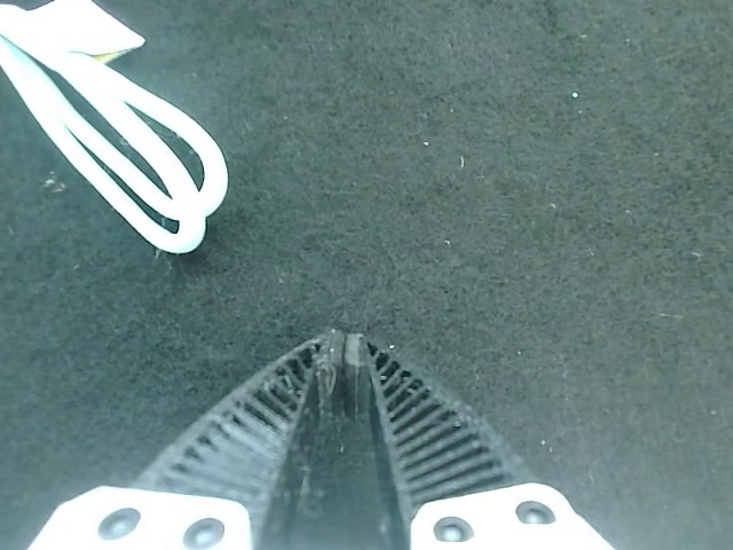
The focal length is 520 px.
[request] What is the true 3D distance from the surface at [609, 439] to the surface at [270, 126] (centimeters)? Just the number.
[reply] 13.7
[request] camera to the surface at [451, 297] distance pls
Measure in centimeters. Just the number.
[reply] 15.4
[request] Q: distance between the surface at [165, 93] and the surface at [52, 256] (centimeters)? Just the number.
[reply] 6.5
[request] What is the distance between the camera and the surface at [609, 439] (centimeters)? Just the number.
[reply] 13.7
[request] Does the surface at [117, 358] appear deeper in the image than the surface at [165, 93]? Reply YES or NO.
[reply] NO
